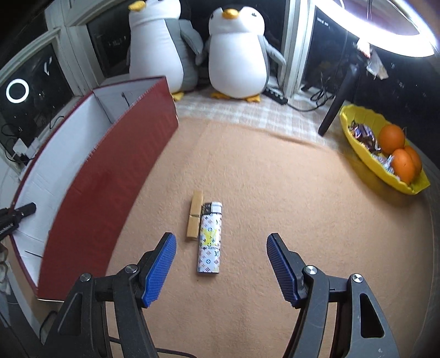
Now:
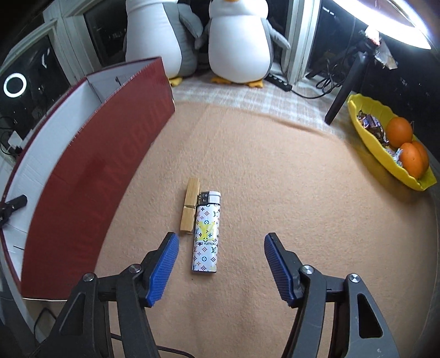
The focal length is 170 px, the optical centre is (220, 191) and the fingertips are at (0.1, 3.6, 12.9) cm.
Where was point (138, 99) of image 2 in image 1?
[146, 117]
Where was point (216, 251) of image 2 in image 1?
[218, 254]
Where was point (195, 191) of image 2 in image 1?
[200, 202]
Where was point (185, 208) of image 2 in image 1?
[190, 217]
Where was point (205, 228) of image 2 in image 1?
[208, 235]
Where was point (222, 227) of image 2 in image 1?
[224, 233]
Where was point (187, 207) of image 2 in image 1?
[192, 216]
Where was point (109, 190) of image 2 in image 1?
[119, 200]
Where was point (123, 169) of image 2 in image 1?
[132, 181]
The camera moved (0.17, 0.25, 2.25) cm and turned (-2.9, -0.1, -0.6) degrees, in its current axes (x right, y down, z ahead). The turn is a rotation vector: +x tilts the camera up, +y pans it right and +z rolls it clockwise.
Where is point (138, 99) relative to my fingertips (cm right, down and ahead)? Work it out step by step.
Match in image 1: (146, 117)
Lens distortion: too large to triangulate
Estimated depth ≈ 15.9 cm
Right of the camera ≈ -9.6 cm
Down from the camera ≈ -10.7 cm
Offset = (right, down, depth) - fingertips = (-9.6, -10.7, 15.9) - (0.1, 3.6, 12.9) = (-9.7, -14.3, 3.0) cm
If I closed now, would that point be between the fingertips? no
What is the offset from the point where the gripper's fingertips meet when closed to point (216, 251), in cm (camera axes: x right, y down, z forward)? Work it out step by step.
Match in image 1: (218, 254)
Lens distortion: small
Without the rotation = (218, 254) rotated by (2.9, 0.1, 0.6) degrees = (218, 244)
Parallax in y = 244 - 251 = -7 px, too small to triangulate
Estimated depth ≈ 15.2 cm
Right of the camera ≈ -0.4 cm
Down from the camera ≈ 5.6 cm
Offset = (right, down, depth) - fingertips = (-0.4, 5.6, 15.2) - (0.1, 3.6, 12.9) = (-0.5, 2.0, 2.3) cm
If I closed now, would that point be between the fingertips? no
